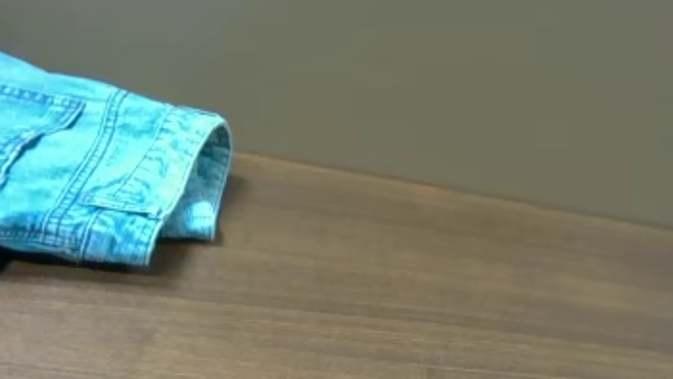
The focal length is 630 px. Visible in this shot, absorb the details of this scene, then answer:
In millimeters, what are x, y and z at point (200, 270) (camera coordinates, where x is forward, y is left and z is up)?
(434, 91, -56)

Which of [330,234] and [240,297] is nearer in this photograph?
[240,297]

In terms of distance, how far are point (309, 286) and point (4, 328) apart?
18.1cm

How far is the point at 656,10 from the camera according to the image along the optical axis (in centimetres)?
53.3

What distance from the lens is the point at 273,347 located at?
0.37 meters

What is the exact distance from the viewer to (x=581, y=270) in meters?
0.52

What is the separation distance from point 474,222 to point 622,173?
176 millimetres

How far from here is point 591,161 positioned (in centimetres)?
60.8

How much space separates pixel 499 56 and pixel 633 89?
0.13 m

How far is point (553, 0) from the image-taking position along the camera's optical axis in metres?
0.54

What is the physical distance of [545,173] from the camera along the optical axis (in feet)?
2.02

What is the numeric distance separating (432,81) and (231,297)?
28.6 cm

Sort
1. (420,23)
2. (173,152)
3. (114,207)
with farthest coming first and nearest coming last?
(420,23) > (173,152) > (114,207)

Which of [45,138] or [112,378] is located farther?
[45,138]

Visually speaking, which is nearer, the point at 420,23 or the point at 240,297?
the point at 240,297

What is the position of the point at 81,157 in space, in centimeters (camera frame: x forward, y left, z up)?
(45.5, 17.3, 2.0)

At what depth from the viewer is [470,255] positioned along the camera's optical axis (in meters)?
0.52

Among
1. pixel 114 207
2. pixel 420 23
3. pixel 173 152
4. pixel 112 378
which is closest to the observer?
pixel 112 378

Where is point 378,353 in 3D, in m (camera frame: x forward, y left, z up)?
(0.382, -0.027, -0.103)

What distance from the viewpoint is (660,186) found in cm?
61.6

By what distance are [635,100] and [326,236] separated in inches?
12.80

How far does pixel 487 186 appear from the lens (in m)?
0.63

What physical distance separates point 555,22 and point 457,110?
0.381 ft
